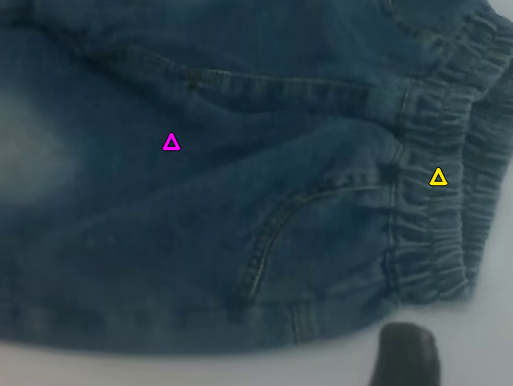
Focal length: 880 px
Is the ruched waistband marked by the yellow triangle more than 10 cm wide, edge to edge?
No
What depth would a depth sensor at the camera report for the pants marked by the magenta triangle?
53.9 cm
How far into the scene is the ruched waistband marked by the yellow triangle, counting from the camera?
51.0 cm
